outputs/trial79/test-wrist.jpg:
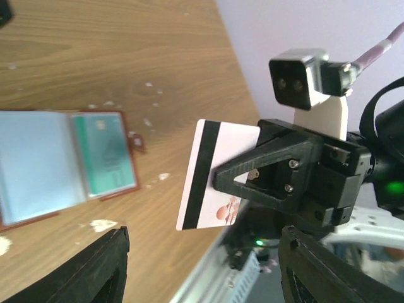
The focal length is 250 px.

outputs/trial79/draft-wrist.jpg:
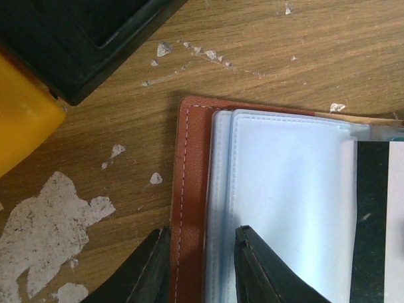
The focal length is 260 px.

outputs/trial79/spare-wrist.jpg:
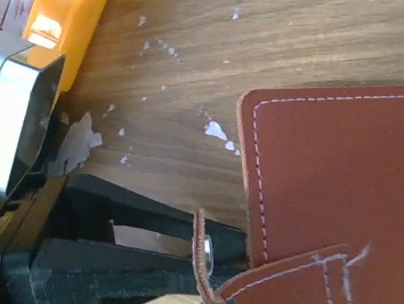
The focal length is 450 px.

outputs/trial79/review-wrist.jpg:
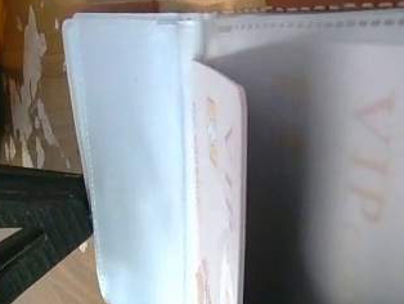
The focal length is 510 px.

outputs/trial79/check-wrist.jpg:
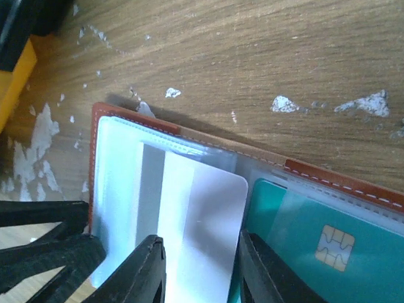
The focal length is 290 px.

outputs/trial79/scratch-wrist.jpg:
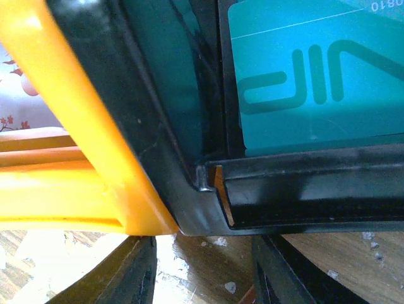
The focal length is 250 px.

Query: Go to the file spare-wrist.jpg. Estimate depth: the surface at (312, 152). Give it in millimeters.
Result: 116
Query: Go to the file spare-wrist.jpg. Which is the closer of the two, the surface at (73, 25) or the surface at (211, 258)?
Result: surface at (211, 258)
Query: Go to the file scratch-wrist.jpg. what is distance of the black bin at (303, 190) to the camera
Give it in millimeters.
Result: 58
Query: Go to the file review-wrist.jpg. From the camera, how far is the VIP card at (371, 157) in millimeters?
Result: 67
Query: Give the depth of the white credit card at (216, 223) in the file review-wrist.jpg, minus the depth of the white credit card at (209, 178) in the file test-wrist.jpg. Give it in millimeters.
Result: -84
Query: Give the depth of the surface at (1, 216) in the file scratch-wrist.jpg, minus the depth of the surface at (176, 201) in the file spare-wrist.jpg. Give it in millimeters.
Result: -144
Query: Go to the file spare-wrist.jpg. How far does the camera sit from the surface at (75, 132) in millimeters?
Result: 289
